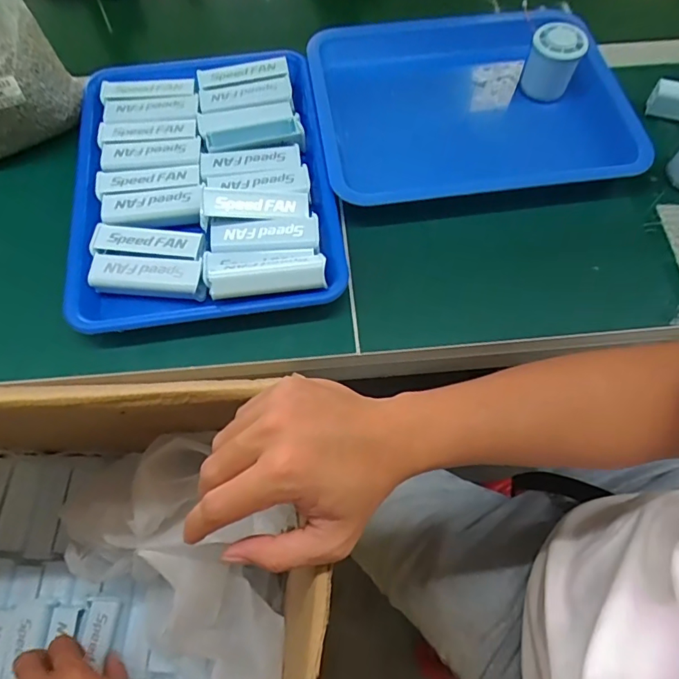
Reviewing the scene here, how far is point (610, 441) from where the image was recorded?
32.1 centimetres

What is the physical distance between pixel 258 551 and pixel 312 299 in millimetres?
228

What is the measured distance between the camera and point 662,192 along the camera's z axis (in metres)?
0.519

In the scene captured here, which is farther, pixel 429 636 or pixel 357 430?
pixel 429 636

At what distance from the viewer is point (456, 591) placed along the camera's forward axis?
49.4 centimetres

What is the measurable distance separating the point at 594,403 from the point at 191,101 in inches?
19.43

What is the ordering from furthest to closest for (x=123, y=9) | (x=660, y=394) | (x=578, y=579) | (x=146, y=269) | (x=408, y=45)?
(x=123, y=9)
(x=408, y=45)
(x=146, y=269)
(x=578, y=579)
(x=660, y=394)

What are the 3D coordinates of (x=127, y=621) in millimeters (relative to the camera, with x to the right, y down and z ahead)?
(-226, 300, 524)

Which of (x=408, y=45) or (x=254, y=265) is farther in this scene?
(x=408, y=45)

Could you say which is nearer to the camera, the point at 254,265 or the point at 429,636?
the point at 254,265

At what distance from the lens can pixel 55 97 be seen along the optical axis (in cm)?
51.2

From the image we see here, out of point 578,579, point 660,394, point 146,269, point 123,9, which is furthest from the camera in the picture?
point 123,9

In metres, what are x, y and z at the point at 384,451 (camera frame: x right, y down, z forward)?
(0.025, 0.062, 0.273)

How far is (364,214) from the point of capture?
47.9 cm

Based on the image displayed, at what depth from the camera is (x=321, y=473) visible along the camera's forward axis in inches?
9.81

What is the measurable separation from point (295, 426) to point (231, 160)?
342 millimetres

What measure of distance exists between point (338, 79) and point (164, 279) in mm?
347

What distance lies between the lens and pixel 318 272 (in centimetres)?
42.2

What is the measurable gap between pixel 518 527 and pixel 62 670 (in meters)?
0.442

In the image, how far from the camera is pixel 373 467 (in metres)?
0.269

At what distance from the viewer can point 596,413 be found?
1.033 feet

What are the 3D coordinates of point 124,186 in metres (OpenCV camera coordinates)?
(-0.214, -0.152, 0.490)

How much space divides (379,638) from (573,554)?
65.2 cm
